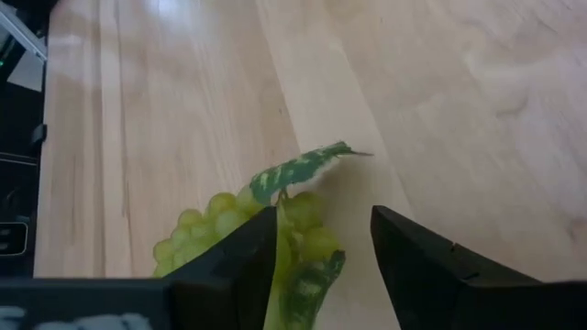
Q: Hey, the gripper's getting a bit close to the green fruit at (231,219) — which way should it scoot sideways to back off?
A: Right
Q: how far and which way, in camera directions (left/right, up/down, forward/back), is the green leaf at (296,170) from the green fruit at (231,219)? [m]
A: 0.029 m to the right, then 0.021 m up, then 0.000 m forward
